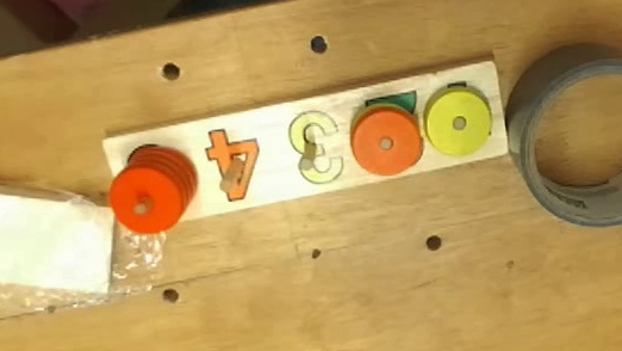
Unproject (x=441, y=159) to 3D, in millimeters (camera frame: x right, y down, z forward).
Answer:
(73, -9, 487)

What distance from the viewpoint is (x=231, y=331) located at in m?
0.533

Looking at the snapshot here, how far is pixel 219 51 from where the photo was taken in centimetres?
48.0

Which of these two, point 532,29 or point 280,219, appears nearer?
point 532,29

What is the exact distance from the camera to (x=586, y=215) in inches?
17.82

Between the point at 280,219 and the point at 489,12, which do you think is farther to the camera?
the point at 280,219

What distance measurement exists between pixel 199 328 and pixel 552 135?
23.8 cm

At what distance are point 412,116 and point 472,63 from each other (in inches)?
1.69

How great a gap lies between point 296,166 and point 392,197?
0.059m

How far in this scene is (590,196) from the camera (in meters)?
0.474

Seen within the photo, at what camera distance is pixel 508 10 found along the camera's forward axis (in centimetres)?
46.6

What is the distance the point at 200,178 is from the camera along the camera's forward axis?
487 mm

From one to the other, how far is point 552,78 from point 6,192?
29.0 cm

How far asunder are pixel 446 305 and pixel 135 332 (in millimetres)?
187

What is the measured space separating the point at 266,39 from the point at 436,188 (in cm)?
12.4

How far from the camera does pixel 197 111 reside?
0.490 m

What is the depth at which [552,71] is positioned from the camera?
45.4 centimetres

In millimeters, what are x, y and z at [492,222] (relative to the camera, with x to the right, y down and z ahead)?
(107, 27, 503)

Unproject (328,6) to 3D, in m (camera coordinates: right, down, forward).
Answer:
(0.011, -0.087, 0.471)

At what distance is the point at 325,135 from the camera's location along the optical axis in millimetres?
483
